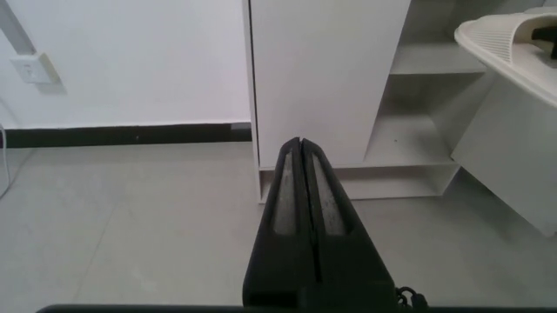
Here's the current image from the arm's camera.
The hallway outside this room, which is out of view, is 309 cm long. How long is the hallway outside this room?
309 cm
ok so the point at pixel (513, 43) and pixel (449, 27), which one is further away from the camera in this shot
Pixel (449, 27).
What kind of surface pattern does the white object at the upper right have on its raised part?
It has a pattern of fine lines or ribs.
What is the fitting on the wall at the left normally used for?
Plugging in electrical devices
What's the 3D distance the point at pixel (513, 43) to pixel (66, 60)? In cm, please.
85.4 cm.
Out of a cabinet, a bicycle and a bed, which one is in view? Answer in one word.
Cabinet
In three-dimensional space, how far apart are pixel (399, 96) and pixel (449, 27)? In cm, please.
19.9 cm.
